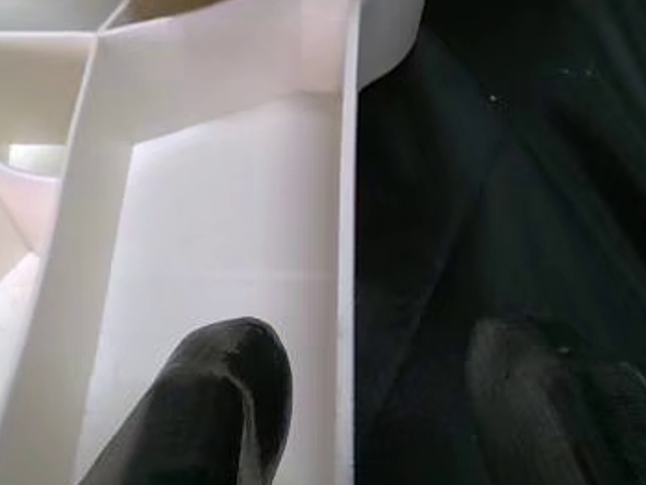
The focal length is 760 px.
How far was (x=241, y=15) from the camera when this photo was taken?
0.591 ft

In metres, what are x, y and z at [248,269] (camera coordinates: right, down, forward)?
(-0.018, 0.007, 0.188)

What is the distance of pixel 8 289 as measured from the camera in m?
0.186

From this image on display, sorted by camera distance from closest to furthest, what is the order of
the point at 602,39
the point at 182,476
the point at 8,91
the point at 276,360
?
the point at 182,476 → the point at 276,360 → the point at 8,91 → the point at 602,39

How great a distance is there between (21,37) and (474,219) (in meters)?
0.122

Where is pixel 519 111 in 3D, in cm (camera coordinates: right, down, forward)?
(5.8, -3.8, 22.6)

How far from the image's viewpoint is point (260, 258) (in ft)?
0.623

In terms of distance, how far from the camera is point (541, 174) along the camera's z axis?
21.4 cm

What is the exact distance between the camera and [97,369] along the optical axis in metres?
0.166

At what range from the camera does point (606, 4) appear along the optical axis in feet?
0.837

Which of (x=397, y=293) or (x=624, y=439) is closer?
(x=624, y=439)

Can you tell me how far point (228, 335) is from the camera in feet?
0.299

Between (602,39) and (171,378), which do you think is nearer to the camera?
(171,378)

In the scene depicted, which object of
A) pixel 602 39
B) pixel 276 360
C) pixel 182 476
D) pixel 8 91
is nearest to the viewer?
pixel 182 476

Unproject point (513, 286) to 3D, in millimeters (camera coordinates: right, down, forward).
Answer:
(49, 11, 193)

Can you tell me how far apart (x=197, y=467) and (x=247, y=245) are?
129mm

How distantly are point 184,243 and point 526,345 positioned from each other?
0.123 metres

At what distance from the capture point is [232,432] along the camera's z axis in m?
0.069

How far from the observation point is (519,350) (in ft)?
0.271

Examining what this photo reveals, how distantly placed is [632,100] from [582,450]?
0.627 ft

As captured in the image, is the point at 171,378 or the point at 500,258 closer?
the point at 171,378

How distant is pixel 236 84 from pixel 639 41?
13.6 cm

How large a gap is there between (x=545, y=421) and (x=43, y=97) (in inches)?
5.87
